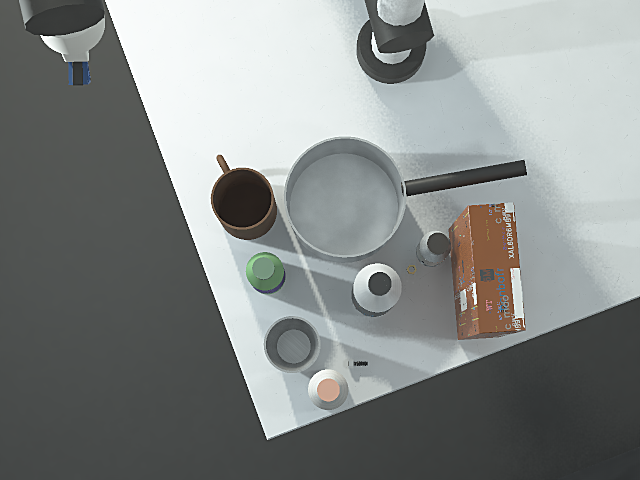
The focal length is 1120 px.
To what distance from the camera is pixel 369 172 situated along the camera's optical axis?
5.389 ft

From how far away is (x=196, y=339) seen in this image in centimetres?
248.1

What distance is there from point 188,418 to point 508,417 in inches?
27.73

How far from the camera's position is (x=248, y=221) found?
5.361ft

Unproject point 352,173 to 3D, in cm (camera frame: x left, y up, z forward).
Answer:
(-4.8, 9.8, 164.3)

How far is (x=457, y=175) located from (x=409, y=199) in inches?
4.85

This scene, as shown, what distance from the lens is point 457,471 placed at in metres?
2.44

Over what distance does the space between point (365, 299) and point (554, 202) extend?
358 mm

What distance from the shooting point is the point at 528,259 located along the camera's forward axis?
1630mm

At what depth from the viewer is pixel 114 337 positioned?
8.144 feet

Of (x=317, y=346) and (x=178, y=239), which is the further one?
(x=178, y=239)

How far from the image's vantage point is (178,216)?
2516 mm

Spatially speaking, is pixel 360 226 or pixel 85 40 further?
pixel 360 226

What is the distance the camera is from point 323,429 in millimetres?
2455

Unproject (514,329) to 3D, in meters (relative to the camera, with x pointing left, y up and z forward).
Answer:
(-0.243, -0.112, 1.395)

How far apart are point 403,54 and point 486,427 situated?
3.680 ft

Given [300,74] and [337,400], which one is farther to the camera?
[300,74]
